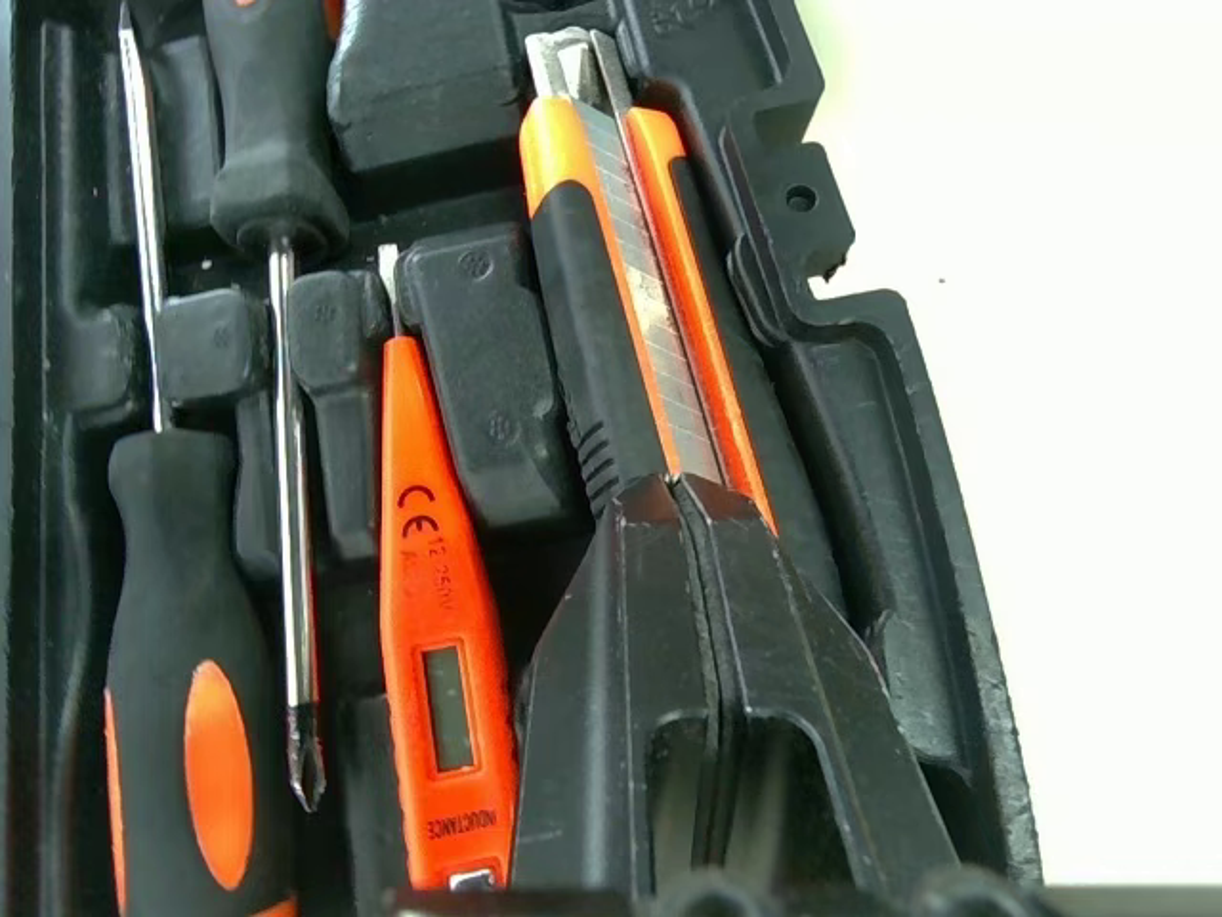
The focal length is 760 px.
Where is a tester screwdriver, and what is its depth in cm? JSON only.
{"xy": [434, 633], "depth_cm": 10.9}
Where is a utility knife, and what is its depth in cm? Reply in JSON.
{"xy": [615, 287], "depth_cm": 11.5}
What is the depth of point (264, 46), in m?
0.14
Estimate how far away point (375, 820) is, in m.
0.11
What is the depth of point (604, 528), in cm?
8.2
